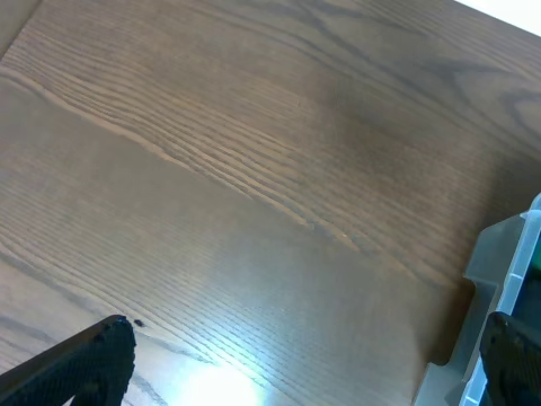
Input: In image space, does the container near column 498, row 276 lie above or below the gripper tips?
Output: Above
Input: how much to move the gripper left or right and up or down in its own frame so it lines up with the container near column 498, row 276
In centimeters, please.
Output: Right 17.1 centimeters and down 12.1 centimeters
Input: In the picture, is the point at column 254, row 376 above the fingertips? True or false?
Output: False
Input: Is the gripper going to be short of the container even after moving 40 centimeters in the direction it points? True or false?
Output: False
